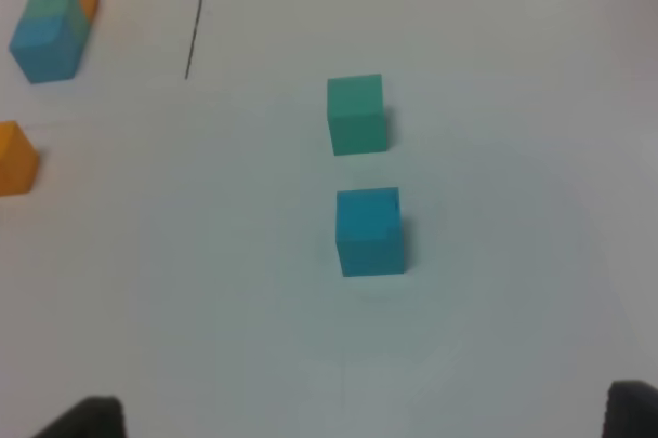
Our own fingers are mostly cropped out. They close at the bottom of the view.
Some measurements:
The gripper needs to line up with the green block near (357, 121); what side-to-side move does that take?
2.2 centimetres right
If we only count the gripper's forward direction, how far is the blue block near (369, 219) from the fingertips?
26.1 centimetres
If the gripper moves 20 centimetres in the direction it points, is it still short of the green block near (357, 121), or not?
yes
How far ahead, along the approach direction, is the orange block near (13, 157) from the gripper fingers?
34.4 centimetres
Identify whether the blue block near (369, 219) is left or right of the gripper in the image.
right
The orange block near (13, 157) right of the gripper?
no
